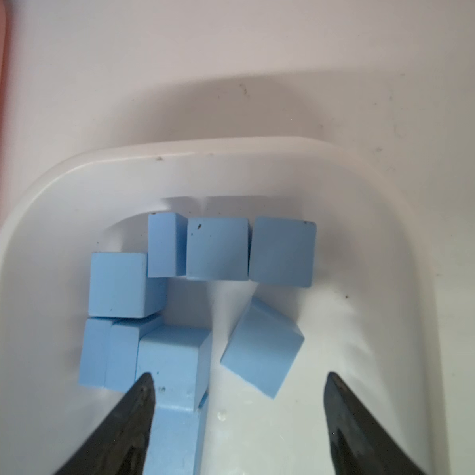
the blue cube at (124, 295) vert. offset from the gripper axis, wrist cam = Up by 0.004m
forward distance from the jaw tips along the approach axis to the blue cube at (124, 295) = 0.042m
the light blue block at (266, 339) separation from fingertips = 0.032m
